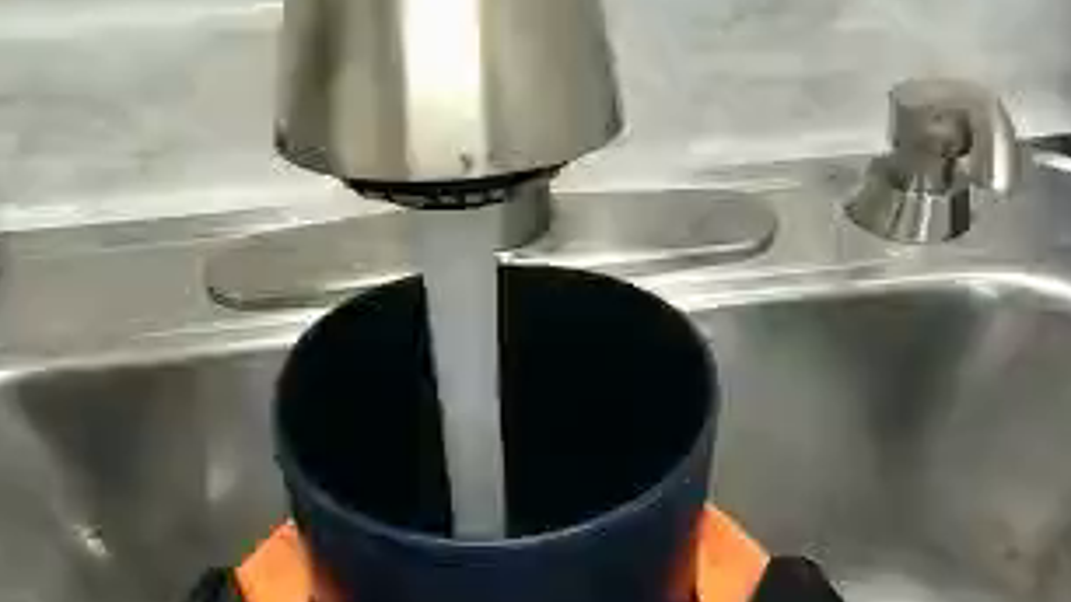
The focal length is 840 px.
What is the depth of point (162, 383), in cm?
35.5
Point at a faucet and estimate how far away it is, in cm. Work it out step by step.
Pixel: (936, 159)
Opposite edges: (910, 244), (972, 84)
Apparent span = √((972 − 910)² + (244 − 84)²) = 172 px
Real span ≈ 7.2 cm
Distance = focal length × real span ÷ apparent span = 840 × 7.2 ÷ 172 = 35.2 cm
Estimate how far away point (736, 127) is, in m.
0.436
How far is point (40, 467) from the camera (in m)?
0.361
